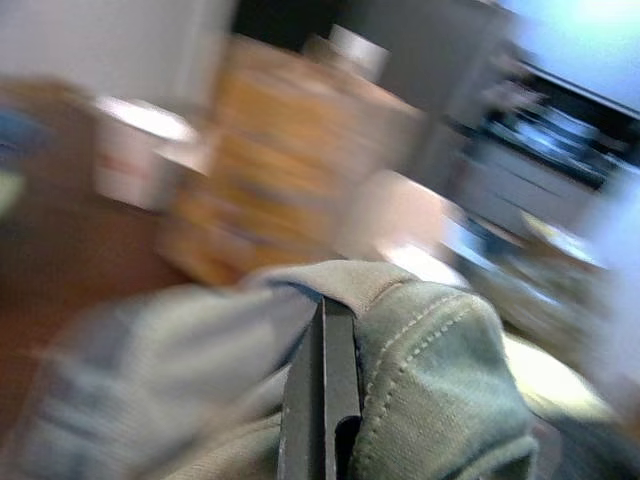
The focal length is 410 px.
I want to know how far point (437, 324) is from the camera. [meters]

0.083

What's the as-the-crow-flies distance from point (251, 157) to the grey-green garment at (419, 350)? [meters]

0.289

Quick one: depth of the grey-green garment at (419, 350)? [meters]

0.078

Tell me how much more distant point (251, 157) is than point (457, 315). [meters]

0.256

Please verify whether the lens is less than 0.11 m from point (373, 448).

yep

From where the camera stands, is point (447, 327) or point (253, 90) closer?

point (447, 327)

Depth estimate for point (255, 241), please. [meters]

0.367

